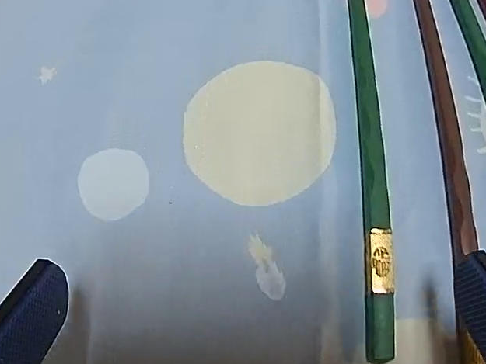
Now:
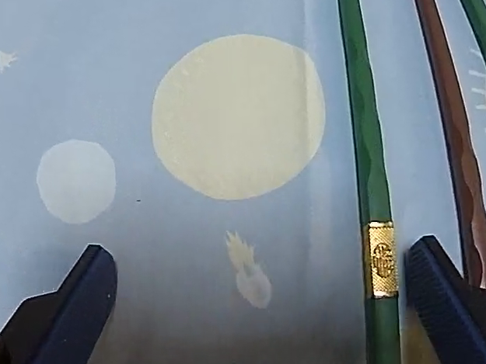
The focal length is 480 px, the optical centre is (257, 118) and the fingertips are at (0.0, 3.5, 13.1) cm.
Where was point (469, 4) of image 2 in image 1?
[469, 34]
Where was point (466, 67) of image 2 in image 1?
[463, 93]
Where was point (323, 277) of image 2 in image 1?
[330, 275]
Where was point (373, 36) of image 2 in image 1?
[380, 63]
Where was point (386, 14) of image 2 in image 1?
[393, 44]
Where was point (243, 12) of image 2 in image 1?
[264, 38]
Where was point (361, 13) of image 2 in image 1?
[371, 41]
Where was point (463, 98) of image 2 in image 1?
[458, 121]
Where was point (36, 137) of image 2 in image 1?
[73, 146]
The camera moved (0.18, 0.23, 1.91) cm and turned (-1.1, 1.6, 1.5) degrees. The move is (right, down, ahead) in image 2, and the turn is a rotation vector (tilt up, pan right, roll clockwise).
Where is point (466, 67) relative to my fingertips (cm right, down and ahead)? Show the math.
Same point in image 1: (463, 93)
Lens distortion: large, but it mostly cancels out here
Corrected for the turn = (463, 93) rotated by (1.1, -1.6, -1.5) degrees = (447, 79)
Parallax in x = 447 - 466 = -19 px
Pixels from centre = 447 - 257 = 190 px
Depth = (focal length * move right - pixels from centre * move ahead) / parallax = (480 * 0.18 - 190 * 1.91) / (-19) = (86.4 - 362.9) / (-19) = -276.5 / (-19) = 14.6 cm
Right of the camera ~ 6.9 cm
Down from the camera ~ -1.7 cm
Offset = (right, down, depth) - fingertips = (6.9, -1.7, 14.6) - (0.0, 3.5, 13.1) = (6.9, -5.2, 1.5) cm
Between the fingers? no
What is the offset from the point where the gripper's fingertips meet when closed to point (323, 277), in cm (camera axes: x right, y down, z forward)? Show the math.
Same point in image 1: (330, 275)
Lens distortion: small
Corrected for the turn = (330, 275) rotated by (1.1, -1.6, -1.5) degrees = (320, 263)
Parallax in y = 263 - 277 = -14 px
Pixels from centre = 263 - 118 = 145 px
Depth = (focal length * move down - pixels from centre * move ahead) / parallax = (480 * 0.23 - 145 * 1.91) / (-14) = (110.4 - 276.95) / (-14) = -166.55 / (-14) = 11.9 cm
Right of the camera ~ 1.7 cm
Down from the camera ~ 4.1 cm
Offset = (right, down, depth) - fingertips = (1.7, 4.1, 11.9) - (0.0, 3.5, 13.1) = (1.7, 0.6, -1.2) cm
Between the fingers? yes
